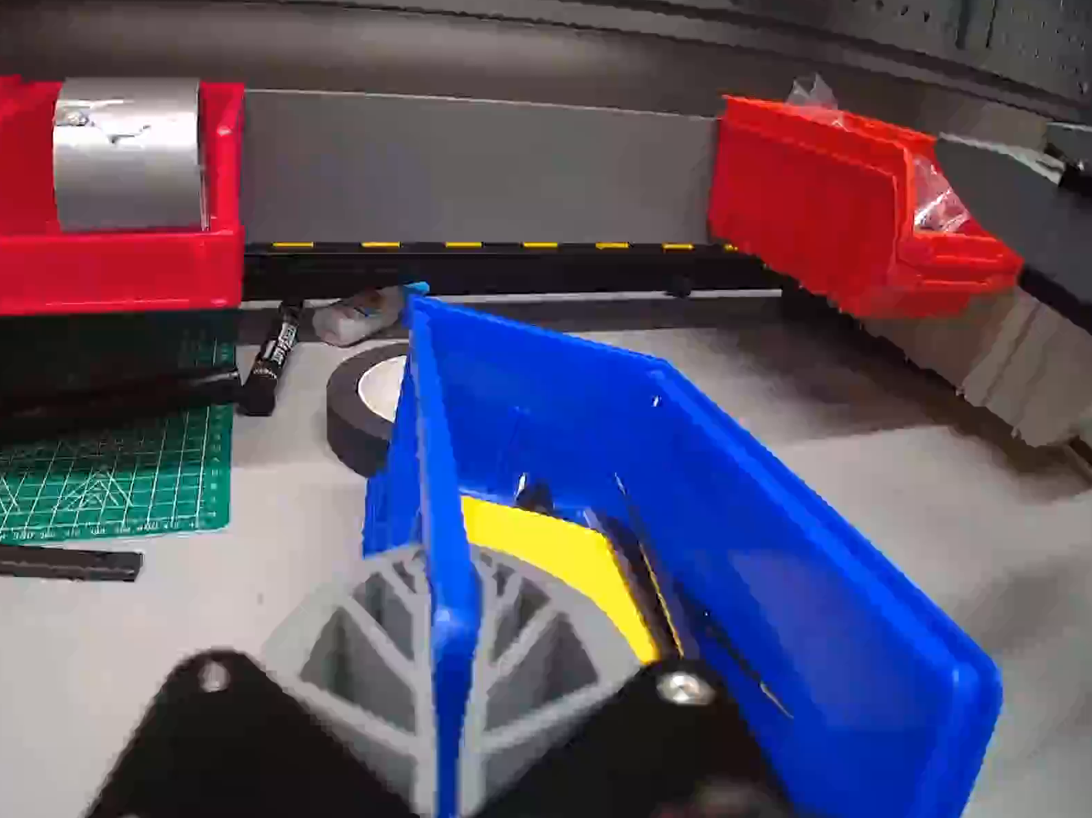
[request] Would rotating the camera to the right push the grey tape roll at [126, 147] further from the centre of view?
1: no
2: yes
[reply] 2
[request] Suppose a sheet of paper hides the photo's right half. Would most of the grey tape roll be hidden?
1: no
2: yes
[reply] 1
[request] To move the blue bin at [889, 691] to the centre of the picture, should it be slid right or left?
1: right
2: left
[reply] 2
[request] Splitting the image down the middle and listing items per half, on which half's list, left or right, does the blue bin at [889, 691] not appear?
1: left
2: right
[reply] 1
